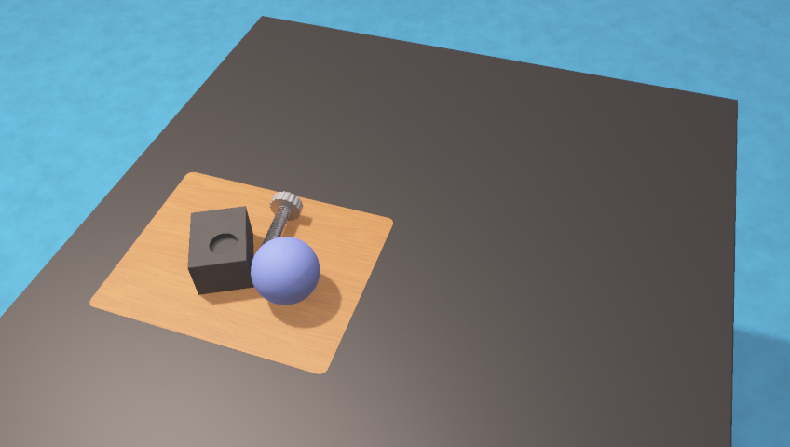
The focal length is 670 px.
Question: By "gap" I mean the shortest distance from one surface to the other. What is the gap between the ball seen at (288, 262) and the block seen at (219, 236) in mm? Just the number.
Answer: 5

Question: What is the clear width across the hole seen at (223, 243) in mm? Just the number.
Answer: 31

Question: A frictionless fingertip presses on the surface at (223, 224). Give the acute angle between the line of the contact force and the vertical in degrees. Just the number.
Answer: 0

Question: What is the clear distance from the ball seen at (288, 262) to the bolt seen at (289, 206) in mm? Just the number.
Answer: 9

